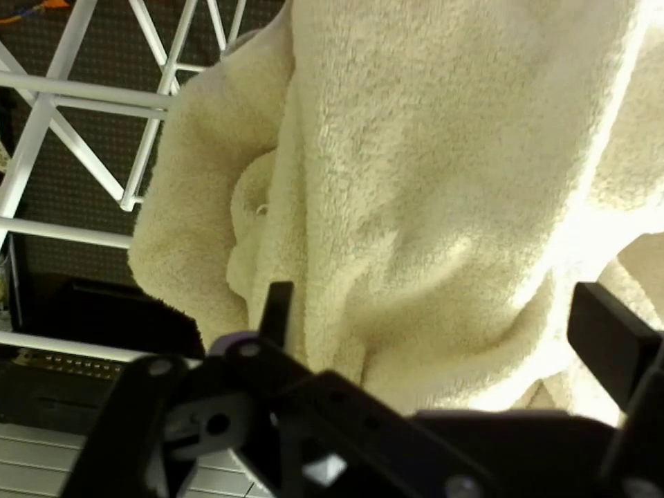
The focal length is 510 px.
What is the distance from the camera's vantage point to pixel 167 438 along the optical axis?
0.096 meters

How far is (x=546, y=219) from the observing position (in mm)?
239

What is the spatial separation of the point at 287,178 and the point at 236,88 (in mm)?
78

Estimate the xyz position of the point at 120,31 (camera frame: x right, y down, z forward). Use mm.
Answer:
(-528, -543, 1274)

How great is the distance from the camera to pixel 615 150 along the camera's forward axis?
310 millimetres

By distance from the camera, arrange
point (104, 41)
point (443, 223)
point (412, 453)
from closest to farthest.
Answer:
1. point (412, 453)
2. point (443, 223)
3. point (104, 41)

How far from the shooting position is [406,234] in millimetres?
248

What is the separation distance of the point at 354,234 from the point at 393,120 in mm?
59

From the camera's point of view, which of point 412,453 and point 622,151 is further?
point 622,151

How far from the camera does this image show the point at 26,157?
1.615ft

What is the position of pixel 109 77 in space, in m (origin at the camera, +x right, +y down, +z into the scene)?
(-0.576, -0.444, 1.325)

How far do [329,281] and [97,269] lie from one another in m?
1.528

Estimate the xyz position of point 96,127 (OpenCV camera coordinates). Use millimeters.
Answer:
(-638, -329, 1386)

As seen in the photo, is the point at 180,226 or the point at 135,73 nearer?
the point at 180,226

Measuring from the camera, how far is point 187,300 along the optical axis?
0.325 m

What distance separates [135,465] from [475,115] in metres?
0.227

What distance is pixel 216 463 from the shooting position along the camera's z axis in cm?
138.3

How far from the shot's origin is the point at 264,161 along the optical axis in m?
0.331

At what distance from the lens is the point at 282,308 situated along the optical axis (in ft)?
0.450

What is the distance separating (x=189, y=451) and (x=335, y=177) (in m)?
0.144

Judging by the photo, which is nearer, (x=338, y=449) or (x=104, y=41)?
(x=338, y=449)

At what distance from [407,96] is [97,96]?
21.2 centimetres

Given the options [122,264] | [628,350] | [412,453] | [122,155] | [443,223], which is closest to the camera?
[412,453]
